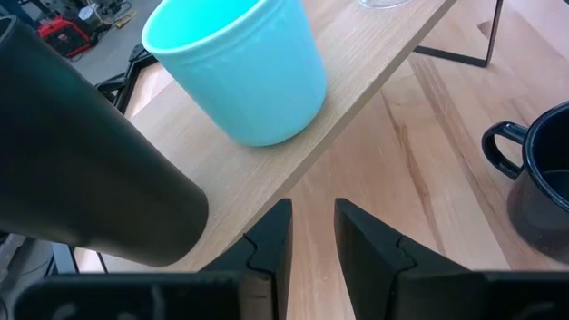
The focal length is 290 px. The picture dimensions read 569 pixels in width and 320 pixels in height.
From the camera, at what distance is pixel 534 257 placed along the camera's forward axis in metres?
0.23

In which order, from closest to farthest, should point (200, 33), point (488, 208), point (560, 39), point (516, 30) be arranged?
point (200, 33)
point (488, 208)
point (560, 39)
point (516, 30)

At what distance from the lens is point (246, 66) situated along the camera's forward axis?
0.14 meters

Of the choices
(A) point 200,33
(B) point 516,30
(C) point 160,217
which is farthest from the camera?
(B) point 516,30

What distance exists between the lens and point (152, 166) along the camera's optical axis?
0.508ft

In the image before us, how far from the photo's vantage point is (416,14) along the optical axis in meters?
0.22

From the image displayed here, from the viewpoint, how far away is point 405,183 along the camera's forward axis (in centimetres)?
30.6

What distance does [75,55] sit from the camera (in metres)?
3.79

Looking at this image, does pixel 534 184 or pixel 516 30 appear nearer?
pixel 534 184

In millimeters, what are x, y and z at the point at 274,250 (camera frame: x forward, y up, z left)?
(67, -21, 2)

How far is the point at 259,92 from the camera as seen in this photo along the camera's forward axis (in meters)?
0.15

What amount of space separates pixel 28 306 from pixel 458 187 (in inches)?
12.55

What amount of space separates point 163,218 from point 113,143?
5.0 centimetres

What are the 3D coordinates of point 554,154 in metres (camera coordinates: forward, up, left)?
(0.238, 0.005, -0.223)

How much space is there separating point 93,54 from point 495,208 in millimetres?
4357

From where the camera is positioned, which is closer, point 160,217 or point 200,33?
point 160,217

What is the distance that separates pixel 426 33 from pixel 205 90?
0.17 meters

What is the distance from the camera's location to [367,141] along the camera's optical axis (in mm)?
351

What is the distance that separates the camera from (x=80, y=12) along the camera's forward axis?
3772 millimetres

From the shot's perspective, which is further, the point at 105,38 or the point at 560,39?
the point at 105,38

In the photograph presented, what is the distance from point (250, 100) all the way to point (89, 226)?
0.10m

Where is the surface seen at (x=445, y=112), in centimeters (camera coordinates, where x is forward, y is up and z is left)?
(33.3, 5.4, -18.4)

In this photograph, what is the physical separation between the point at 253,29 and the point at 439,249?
0.24 meters
